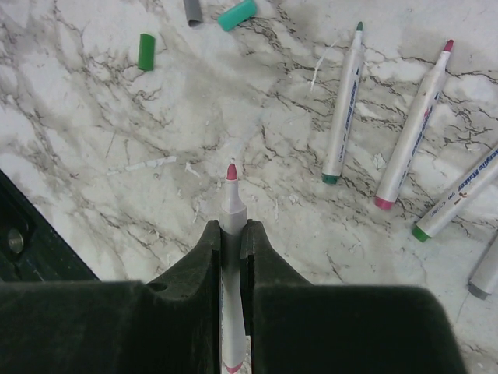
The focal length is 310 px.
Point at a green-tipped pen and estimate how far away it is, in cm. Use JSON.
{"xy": [344, 101], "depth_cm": 21.0}
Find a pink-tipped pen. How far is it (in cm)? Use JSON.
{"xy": [415, 129], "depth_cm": 19.5}
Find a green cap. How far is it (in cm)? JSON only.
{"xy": [145, 51], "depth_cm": 27.5}
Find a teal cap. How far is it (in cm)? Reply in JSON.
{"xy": [236, 14], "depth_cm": 23.7}
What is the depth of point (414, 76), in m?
0.202
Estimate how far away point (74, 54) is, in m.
0.320
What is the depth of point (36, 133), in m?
0.357
